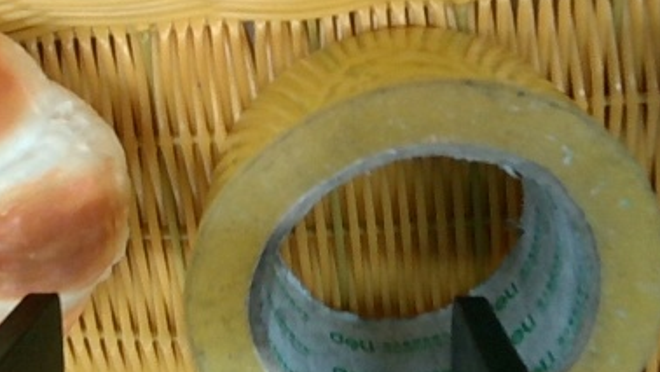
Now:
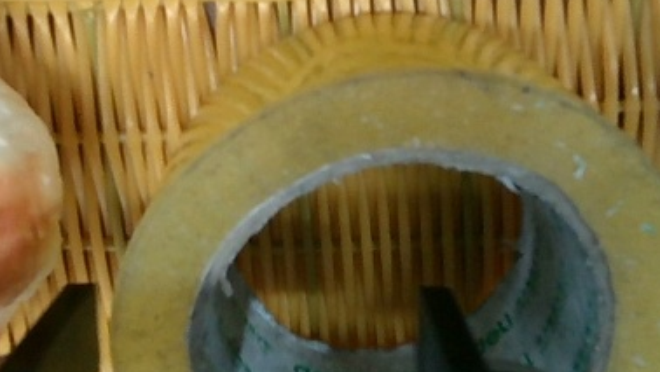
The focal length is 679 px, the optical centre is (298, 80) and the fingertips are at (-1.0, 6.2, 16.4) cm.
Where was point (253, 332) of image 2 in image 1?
[293, 305]
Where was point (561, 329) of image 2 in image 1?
[558, 291]
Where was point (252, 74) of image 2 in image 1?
[289, 83]
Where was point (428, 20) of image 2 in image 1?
[437, 31]
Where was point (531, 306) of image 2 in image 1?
[533, 274]
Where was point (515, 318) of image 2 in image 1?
[520, 286]
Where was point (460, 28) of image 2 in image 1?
[465, 38]
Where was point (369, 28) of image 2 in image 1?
[387, 41]
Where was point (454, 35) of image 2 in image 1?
[460, 45]
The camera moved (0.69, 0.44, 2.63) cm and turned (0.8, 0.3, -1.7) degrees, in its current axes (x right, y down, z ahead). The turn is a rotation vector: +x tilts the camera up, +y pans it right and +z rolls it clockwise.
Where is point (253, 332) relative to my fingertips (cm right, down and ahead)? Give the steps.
Same point in image 1: (293, 305)
Lens distortion: small
With the camera's turn undone = (293, 305) rotated by (-0.8, -0.3, 1.7) degrees = (283, 315)
Parallax in x = 283 - 253 = 30 px
Pixels from centre = 283 - 298 = -15 px
Depth = (focal length · move right - pixels from centre · move ahead) / parallax = (679 · 0.69 - (-15) · 2.63) / 30 = (468.51 - (-39.45)) / 30 = 507.96 / 30 = 16.9 cm
Right of the camera = (x - centre x) · depth / focal length = (253 - 298) · 16.9 / 679 = -1.1 cm
Down from the camera = (y - centre y) · depth / focal length = (332 - 80) · 16.9 / 679 = 6.3 cm
From the fingertips = (right, down, depth) - fingertips = (-1.1, 6.3, 16.9) - (-1.0, 6.2, 16.4) = (-0.1, 0.1, 0.5) cm
Between the fingers? yes
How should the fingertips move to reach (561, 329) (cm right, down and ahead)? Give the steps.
Same point in image 1: (558, 291)
Lens distortion: small, but the shift is too small to rely on once the turn is undone
Estimated depth ≈ 14.7 cm
Right of the camera = (x - centre x) · depth / focal length = (561 - 298) · 14.7 / 679 = 5.7 cm
Down from the camera = (y - centre y) · depth / focal length = (329 - 80) · 14.7 / 679 = 5.4 cm
From the fingertips = (right, down, depth) - fingertips = (5.7, 5.4, 14.7) - (-1.0, 6.2, 16.4) = (6.7, -0.8, -1.7) cm
Between the fingers? no
